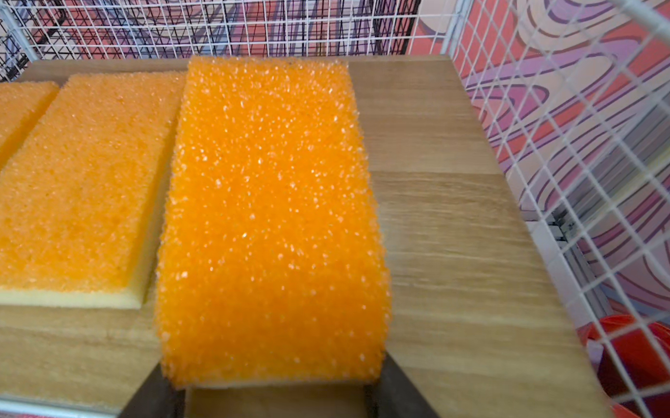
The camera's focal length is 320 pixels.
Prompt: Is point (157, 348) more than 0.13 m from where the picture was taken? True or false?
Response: False

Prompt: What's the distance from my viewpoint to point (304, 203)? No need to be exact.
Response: 9 cm, roughly.

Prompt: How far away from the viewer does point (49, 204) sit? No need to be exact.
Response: Close to 10 cm.

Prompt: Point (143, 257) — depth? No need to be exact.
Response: About 10 cm.

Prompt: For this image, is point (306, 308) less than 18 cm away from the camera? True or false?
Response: True

